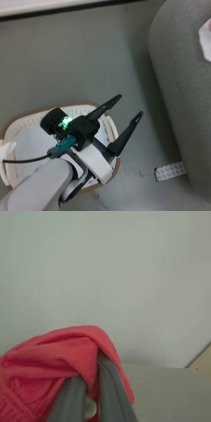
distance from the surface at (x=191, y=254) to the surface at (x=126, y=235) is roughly 0.275 metres
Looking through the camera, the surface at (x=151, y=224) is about 0.482 metres away.
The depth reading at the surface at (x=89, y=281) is 0.506 metres.
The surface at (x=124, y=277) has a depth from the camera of 0.538 metres.
